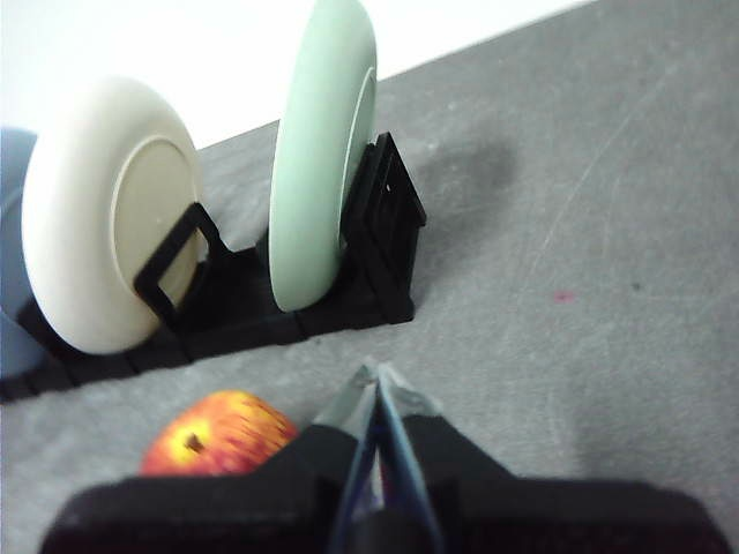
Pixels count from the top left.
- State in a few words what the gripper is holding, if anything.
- Nothing visible
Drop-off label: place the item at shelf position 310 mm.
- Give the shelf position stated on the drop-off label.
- The stated shelf position is 310 mm.
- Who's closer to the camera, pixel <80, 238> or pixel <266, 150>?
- Pixel <80, 238>
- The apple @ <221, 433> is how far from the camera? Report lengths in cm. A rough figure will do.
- About 23 centimeters
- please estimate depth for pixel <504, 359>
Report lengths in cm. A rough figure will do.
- About 28 centimeters
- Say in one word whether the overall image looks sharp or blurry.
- Blurry
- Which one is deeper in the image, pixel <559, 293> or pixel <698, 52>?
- Pixel <698, 52>
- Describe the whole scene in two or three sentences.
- A black rack holding blue, cream and pale green plates stands on a grey surface, seen at a tilt. A red and yellow apple lies in front of the rack, partly hidden by the gripper at the bottom of the view. The background beyond the surface is bright white.
